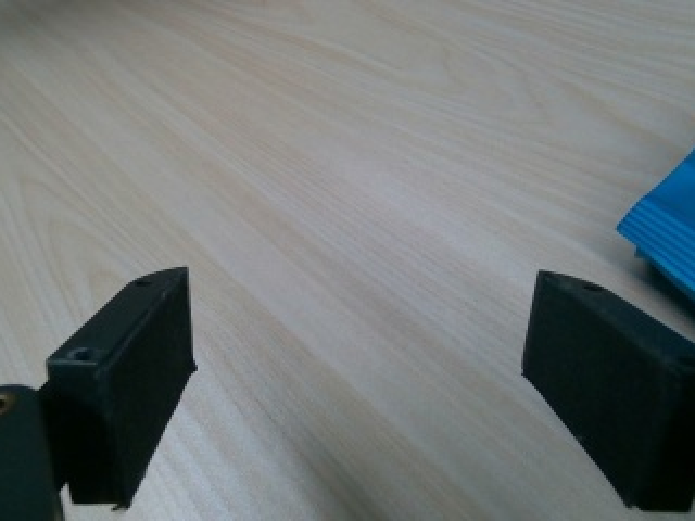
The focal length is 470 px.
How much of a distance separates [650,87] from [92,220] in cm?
22.8

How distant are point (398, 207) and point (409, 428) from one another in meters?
0.078

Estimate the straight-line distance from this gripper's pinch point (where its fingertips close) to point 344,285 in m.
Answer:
0.044

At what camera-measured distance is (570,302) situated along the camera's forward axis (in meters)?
0.085

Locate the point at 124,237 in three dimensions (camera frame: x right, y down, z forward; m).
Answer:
(-0.089, -0.009, 0.183)

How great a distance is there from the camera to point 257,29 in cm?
25.9

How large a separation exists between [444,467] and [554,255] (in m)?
0.074

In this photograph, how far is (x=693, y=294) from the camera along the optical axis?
0.122m

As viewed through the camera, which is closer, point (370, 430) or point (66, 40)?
point (370, 430)

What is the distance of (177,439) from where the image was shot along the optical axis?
134 millimetres

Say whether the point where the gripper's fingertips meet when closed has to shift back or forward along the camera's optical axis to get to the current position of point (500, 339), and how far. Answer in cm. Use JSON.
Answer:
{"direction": "forward", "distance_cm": 2.6}

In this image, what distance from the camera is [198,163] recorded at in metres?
0.201

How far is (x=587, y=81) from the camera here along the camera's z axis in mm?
196

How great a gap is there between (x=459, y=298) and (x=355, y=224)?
4.6 centimetres

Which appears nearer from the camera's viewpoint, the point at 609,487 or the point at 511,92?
the point at 609,487

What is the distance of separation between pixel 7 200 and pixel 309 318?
16.3 centimetres

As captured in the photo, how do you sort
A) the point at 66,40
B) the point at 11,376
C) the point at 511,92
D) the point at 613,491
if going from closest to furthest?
1. the point at 613,491
2. the point at 11,376
3. the point at 511,92
4. the point at 66,40

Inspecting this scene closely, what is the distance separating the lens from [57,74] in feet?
0.874

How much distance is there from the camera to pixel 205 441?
0.435 ft

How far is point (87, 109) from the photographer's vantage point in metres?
0.239

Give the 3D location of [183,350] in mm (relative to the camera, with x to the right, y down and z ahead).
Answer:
(-33, 18, 92)

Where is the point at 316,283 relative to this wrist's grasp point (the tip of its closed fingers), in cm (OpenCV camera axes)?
(-1.1, 0.1, 4.6)

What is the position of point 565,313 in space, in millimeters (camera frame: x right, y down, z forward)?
(38, 9, 86)

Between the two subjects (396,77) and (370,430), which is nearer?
(370,430)

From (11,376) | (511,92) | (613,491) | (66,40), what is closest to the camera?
(613,491)

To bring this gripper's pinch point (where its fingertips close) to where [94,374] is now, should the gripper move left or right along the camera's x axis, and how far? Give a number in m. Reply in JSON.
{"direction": "left", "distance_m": 0.034}

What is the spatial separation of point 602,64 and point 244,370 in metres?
0.186
